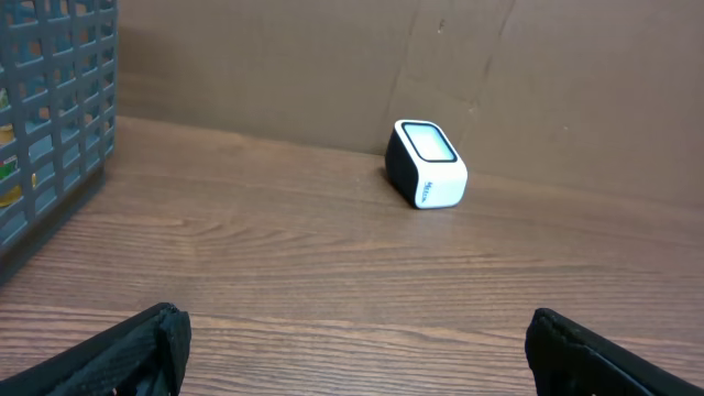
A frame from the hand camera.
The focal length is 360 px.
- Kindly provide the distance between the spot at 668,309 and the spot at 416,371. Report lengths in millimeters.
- 363 mm
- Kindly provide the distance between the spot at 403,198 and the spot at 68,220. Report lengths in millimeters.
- 394 mm
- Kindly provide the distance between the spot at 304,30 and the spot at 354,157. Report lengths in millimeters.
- 212 mm
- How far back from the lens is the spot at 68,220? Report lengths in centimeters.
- 33.8 cm
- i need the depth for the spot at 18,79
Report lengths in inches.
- 8.7 in
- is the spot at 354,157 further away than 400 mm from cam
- yes
